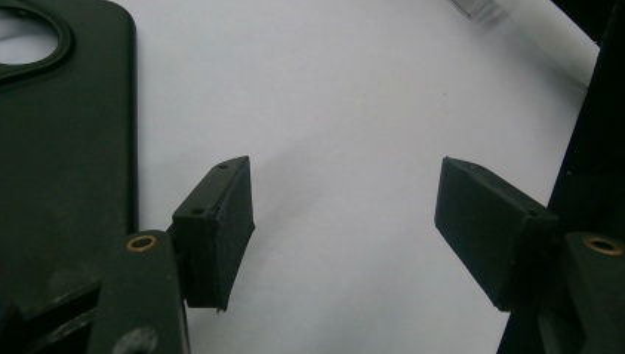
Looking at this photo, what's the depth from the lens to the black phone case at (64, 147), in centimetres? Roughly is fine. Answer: It's about 12cm away.
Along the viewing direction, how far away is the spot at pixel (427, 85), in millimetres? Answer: Estimated at 246mm.
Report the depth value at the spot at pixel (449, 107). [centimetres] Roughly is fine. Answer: Maybe 25cm.
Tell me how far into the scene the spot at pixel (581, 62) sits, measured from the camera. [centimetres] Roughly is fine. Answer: I'd estimate 40cm.
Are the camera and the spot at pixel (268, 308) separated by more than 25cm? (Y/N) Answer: N
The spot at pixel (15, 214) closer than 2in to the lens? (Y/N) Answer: N
